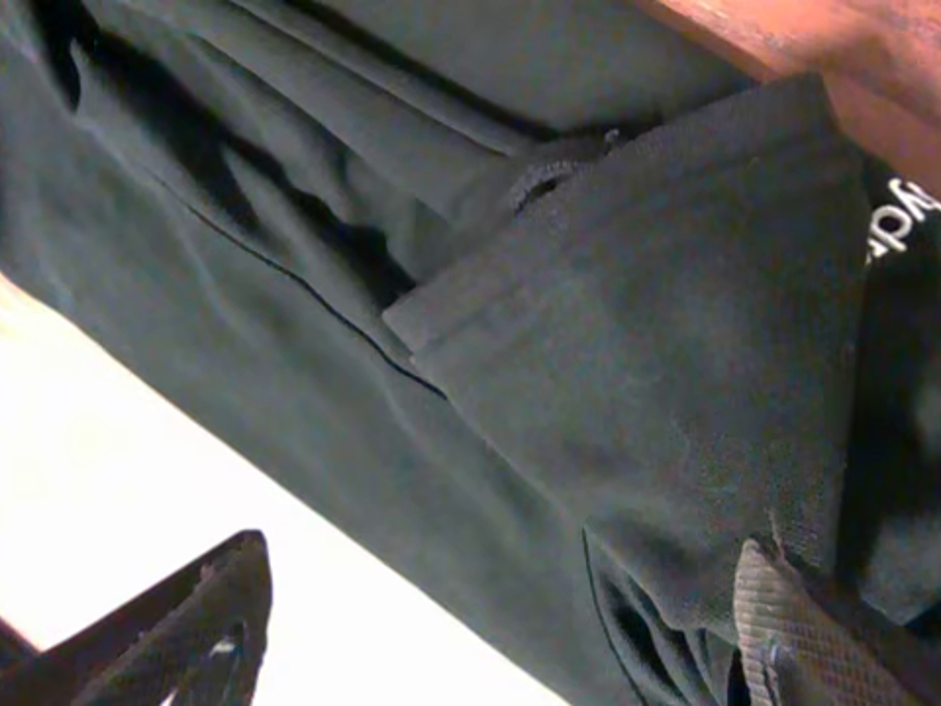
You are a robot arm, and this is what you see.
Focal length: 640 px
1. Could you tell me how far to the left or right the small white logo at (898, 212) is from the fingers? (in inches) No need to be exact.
It's 4in to the right.
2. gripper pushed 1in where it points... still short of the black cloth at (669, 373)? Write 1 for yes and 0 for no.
1
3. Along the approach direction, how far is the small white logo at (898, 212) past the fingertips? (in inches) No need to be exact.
The small white logo at (898, 212): 3in.
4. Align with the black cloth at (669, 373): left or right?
Right, as far as I can tell.
